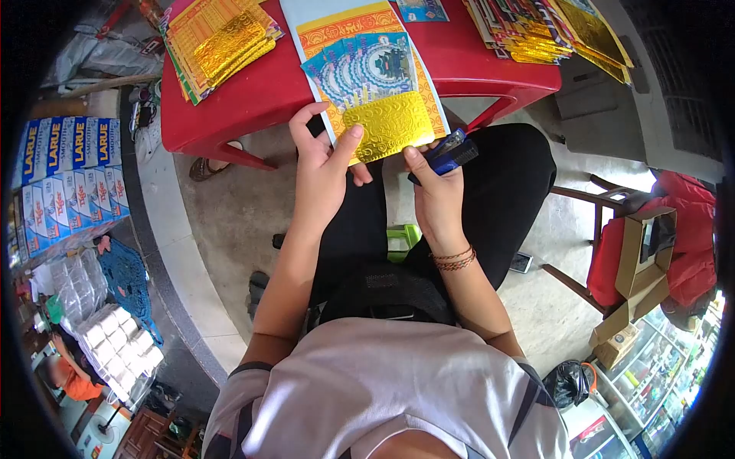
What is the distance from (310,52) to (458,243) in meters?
0.30

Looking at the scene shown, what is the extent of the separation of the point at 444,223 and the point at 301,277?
183mm

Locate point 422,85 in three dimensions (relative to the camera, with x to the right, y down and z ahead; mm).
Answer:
(60, -173, 227)

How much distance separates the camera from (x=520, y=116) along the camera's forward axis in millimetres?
674

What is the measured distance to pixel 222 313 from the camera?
879 mm

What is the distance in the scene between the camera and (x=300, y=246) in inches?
9.93

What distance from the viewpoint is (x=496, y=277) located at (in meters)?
0.35

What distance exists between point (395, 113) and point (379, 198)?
15.9 centimetres

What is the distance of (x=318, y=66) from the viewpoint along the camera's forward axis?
215 millimetres

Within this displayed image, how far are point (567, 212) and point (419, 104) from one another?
100.0 centimetres

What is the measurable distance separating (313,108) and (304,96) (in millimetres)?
27

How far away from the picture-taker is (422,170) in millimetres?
260

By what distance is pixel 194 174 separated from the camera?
67.7 cm

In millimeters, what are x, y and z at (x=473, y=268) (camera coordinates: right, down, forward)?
(135, 43, 287)

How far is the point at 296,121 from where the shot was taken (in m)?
0.22

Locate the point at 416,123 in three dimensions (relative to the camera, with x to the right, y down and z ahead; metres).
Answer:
(0.052, -0.129, 0.244)

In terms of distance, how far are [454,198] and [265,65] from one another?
0.939 feet

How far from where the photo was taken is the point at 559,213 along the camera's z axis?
787 millimetres
